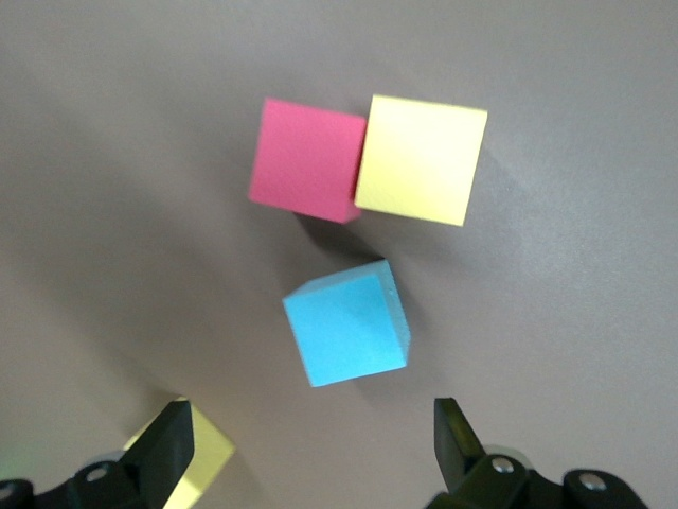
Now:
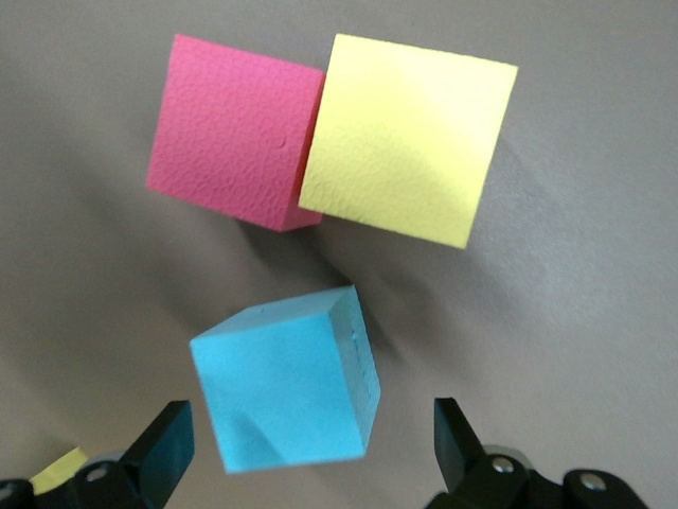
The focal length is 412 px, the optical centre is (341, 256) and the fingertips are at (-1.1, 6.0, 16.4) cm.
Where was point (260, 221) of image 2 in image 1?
[328, 216]
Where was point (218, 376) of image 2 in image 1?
[307, 321]
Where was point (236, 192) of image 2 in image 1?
[311, 198]
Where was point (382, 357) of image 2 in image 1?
[409, 309]
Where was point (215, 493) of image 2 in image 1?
[297, 411]
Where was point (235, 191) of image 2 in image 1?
[310, 198]
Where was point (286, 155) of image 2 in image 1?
[344, 173]
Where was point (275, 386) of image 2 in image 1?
[345, 326]
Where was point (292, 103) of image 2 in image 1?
[346, 140]
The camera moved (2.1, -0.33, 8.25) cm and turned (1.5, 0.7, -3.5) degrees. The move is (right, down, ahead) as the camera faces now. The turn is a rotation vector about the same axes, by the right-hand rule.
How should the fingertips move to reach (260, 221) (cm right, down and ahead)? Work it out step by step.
Same point in image 1: (328, 216)
Lens distortion: small
Without the rotation = (328, 216) rotated by (-1.5, -0.7, 3.5) degrees = (325, 226)
Parallax in x = 325 - 260 = 65 px
Pixels from centre = 325 - 341 = -16 px
Depth = (focal length · move right - pixels from centre · move ahead) / parallax = (412 · 2.1 - (-16) · 8.25) / 65 = (865.2 - (-132)) / 65 = 997.2 / 65 = 15.3 cm
Right of the camera = (x - centre x) · depth / focal length = (260 - 341) · 15.3 / 412 = -3.0 cm
Down from the camera = (y - centre y) · depth / focal length = (221 - 256) · 15.3 / 412 = -1.3 cm
From the fingertips = (right, down, depth) - fingertips = (-3.0, -1.3, 15.3) - (-1.1, 6.0, 16.4) = (-1.9, -7.3, -1.1) cm
Would the fingertips close on that exact spot? no
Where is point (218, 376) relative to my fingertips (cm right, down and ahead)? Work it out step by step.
Same point in image 1: (307, 321)
Lens distortion: small
Without the rotation = (307, 321) rotated by (-1.5, -0.7, 3.5) degrees = (298, 330)
Parallax in x = 298 - 218 = 80 px
Pixels from centre = 298 - 341 = -43 px
Depth = (focal length · move right - pixels from centre · move ahead) / parallax = (412 · 2.1 - (-43) · 8.25) / 80 = (865.2 - (-354.75)) / 80 = 1219.95 / 80 = 15.2 cm
Right of the camera = (x - centre x) · depth / focal length = (218 - 341) · 15.2 / 412 = -4.5 cm
Down from the camera = (y - centre y) · depth / focal length = (376 - 256) · 15.2 / 412 = 4.4 cm
From the fingertips = (right, down, depth) - fingertips = (-4.5, 4.4, 15.2) - (-1.1, 6.0, 16.4) = (-3.4, -1.6, -1.2) cm
Would the fingertips close on that exact spot? maybe
